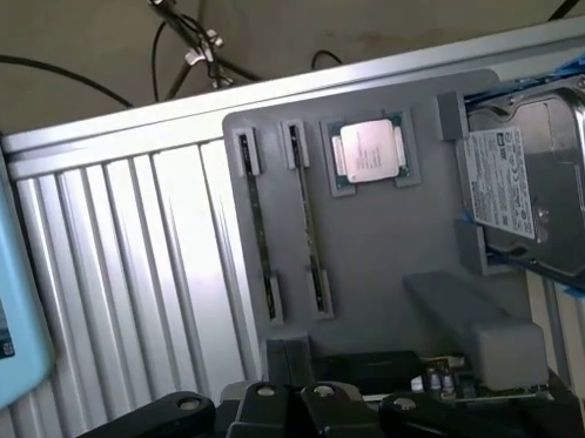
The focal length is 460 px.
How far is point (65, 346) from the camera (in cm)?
37.5
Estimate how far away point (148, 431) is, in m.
0.092
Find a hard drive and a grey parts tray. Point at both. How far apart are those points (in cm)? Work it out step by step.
Hard drive: pixel (529, 154), depth ≈ 23.9 cm
Grey parts tray: pixel (336, 291), depth ≈ 35.0 cm
Difference across the image ≈ 12.6 cm
Depth difference = 35.0 - 23.9 = 11.1 cm
Straight-line distance = √(difference across the image² + depth difference²) = √(12.6² + 11.1²) = 16.8 cm
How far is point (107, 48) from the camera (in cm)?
119.2
